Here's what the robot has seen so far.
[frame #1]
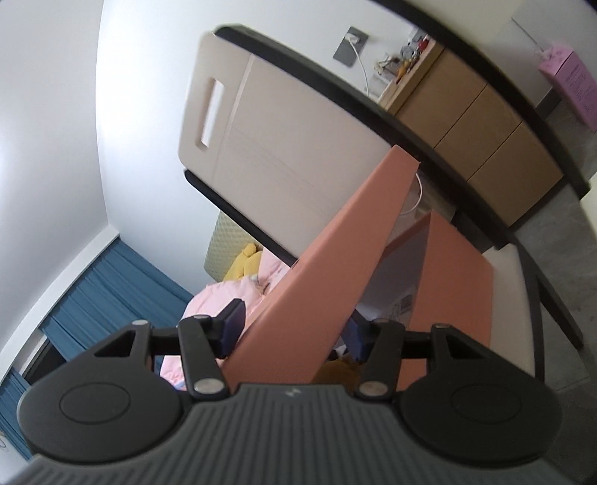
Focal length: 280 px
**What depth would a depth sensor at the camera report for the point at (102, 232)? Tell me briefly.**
290.5 centimetres or so.

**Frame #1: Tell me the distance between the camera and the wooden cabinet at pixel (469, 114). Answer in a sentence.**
The camera is 57.3 centimetres from the wooden cabinet at pixel (469, 114).

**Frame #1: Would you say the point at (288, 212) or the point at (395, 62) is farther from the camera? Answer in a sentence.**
The point at (395, 62) is farther.

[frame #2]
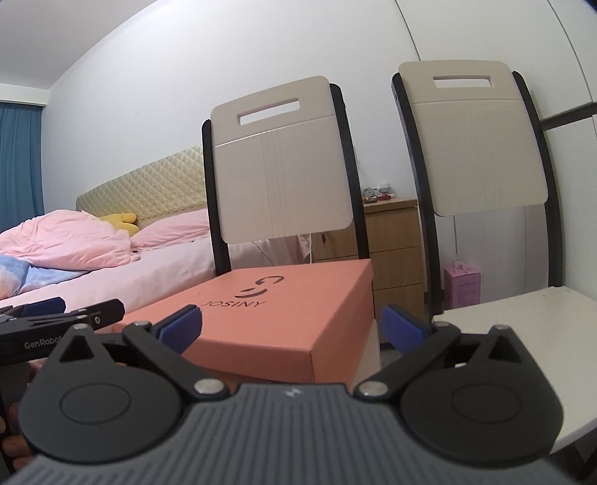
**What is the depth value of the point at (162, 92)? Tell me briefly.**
Around 153.5 centimetres.

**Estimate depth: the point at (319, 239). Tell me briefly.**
97.9 centimetres.

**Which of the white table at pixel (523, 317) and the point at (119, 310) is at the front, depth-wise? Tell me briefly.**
Closer: the point at (119, 310)

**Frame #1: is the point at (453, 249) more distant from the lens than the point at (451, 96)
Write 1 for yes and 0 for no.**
0

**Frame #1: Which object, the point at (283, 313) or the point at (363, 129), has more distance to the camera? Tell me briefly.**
Farther: the point at (363, 129)

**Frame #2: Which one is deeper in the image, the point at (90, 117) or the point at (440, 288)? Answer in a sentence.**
My answer is the point at (90, 117).

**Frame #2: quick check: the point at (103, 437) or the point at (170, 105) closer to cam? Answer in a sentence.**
Pretty sure it's the point at (103, 437).

